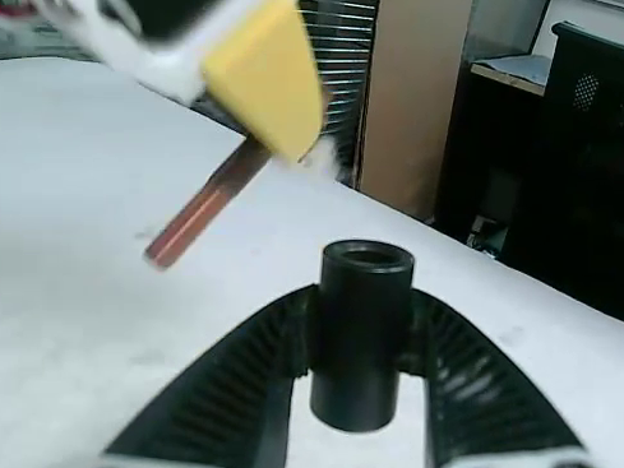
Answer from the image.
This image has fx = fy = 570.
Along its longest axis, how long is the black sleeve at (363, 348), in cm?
about 4.1 centimeters
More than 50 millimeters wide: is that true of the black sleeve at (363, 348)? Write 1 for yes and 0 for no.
0
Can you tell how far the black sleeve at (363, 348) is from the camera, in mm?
about 117 millimeters
